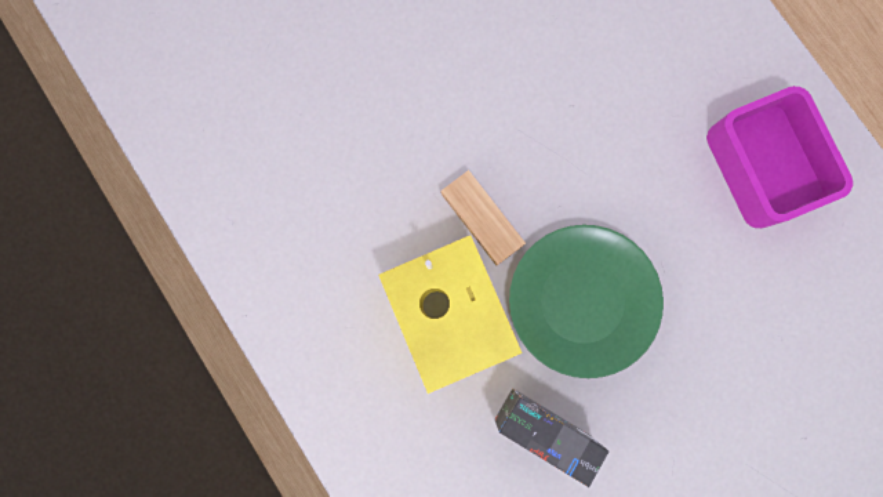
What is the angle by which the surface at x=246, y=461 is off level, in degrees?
90
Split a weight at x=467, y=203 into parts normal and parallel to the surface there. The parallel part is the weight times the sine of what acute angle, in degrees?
0
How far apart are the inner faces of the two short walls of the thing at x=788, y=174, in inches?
4
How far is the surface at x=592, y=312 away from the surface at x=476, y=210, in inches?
6
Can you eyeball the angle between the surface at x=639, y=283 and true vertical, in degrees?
60
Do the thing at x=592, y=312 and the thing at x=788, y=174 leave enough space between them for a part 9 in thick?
No
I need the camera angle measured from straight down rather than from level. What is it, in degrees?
7
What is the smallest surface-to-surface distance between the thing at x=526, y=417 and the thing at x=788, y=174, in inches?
10
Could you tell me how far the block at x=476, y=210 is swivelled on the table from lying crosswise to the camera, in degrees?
53
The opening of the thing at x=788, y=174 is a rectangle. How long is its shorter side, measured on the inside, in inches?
3
